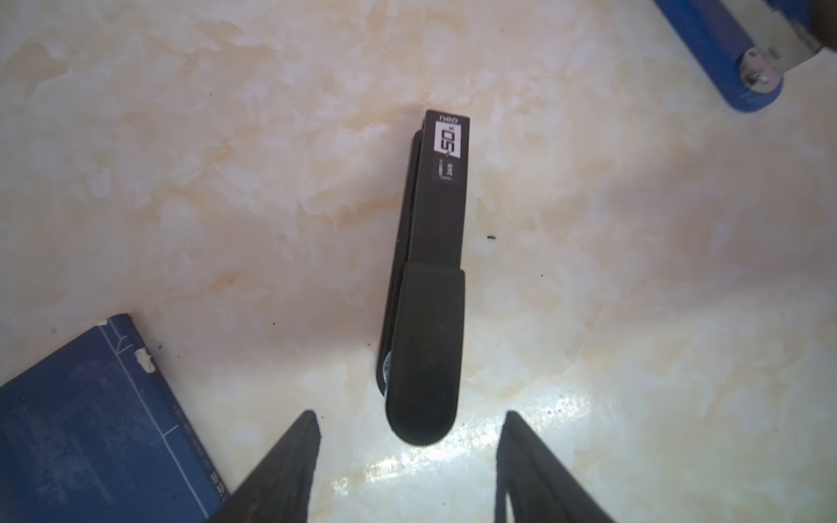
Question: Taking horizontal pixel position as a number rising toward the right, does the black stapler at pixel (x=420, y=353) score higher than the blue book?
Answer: yes

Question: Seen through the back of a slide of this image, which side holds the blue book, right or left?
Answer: right

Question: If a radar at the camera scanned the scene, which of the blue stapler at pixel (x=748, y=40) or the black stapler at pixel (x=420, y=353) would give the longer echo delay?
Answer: the blue stapler

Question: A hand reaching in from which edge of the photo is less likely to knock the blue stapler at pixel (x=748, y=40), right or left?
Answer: left

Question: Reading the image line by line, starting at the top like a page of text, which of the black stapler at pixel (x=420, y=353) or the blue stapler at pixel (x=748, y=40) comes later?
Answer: the black stapler

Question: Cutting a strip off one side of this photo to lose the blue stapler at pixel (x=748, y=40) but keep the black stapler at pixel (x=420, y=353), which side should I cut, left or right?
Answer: right

